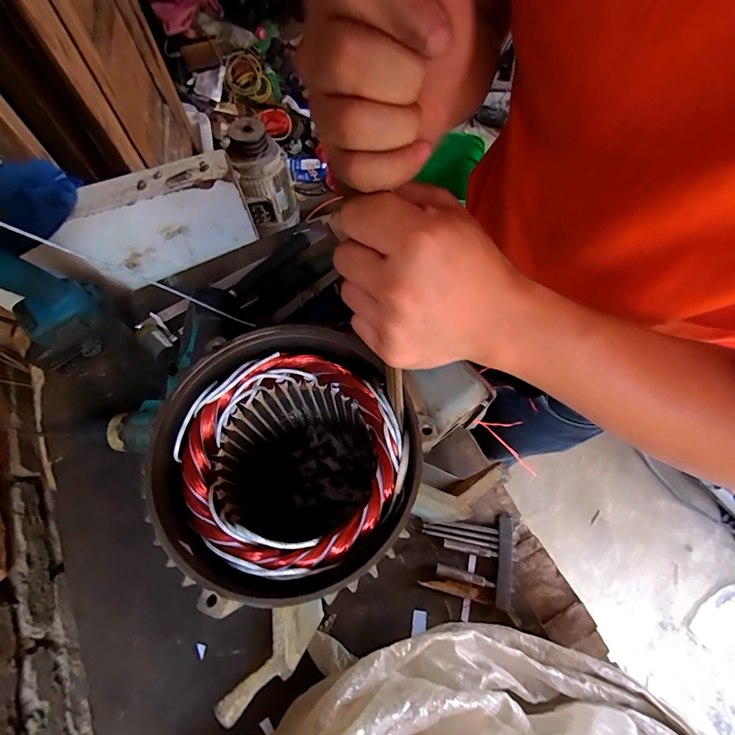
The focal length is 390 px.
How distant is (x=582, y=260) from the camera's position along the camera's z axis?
0.875 ft

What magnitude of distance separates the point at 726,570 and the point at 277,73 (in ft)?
6.47

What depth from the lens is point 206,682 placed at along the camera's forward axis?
369mm

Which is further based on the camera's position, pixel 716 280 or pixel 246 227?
pixel 246 227

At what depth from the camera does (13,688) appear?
45.5 centimetres

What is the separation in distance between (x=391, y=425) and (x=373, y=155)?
168mm

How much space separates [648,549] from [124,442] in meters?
1.33

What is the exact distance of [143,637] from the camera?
382 mm

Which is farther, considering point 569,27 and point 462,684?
point 462,684

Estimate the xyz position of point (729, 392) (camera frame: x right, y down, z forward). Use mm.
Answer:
(183, 12, 197)

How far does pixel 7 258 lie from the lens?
0.38 meters

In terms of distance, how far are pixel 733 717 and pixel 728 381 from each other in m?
1.35

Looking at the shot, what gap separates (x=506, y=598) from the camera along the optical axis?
0.38 m

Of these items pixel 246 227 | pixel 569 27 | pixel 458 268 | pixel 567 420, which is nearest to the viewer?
pixel 458 268

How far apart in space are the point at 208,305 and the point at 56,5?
0.50 meters

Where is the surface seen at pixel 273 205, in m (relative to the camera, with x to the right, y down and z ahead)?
(-0.287, -0.493, 1.186)

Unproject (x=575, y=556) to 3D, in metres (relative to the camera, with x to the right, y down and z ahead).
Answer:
(0.596, 0.540, 1.113)

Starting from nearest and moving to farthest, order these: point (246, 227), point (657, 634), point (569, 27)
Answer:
point (569, 27)
point (246, 227)
point (657, 634)

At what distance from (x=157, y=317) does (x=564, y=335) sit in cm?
49.9

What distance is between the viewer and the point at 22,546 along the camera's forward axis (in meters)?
0.55

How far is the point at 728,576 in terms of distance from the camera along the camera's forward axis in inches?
42.19

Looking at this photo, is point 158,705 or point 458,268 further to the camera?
point 158,705

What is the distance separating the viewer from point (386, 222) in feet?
0.60
